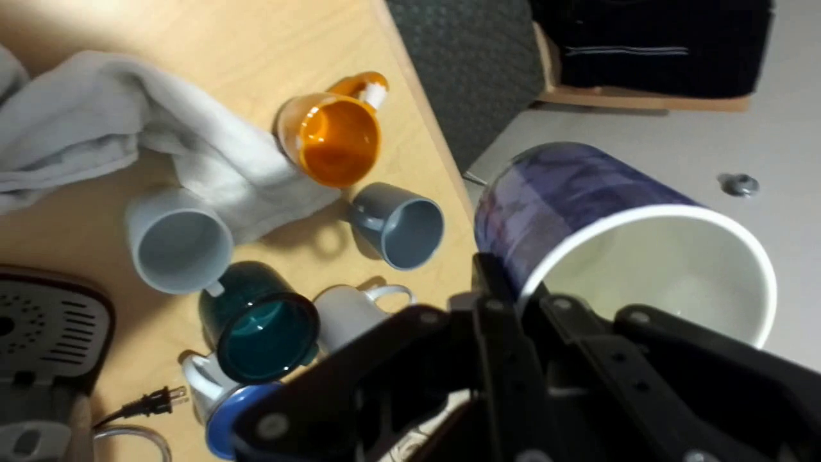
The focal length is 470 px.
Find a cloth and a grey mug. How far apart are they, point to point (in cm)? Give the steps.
Cloth: pixel (211, 161), depth ≈ 44.5 cm
Grey mug: pixel (410, 231), depth ≈ 60.2 cm
Gap across the image ≈ 19.8 cm
Depth gap = 60.2 - 44.5 = 15.7 cm
Straight-line distance = sqrt(gap across the image^2 + depth gap^2) = sqrt(19.8^2 + 15.7^2) = 25.3 cm
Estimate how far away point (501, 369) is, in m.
0.093
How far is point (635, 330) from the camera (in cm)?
11.7
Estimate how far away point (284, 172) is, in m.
0.482
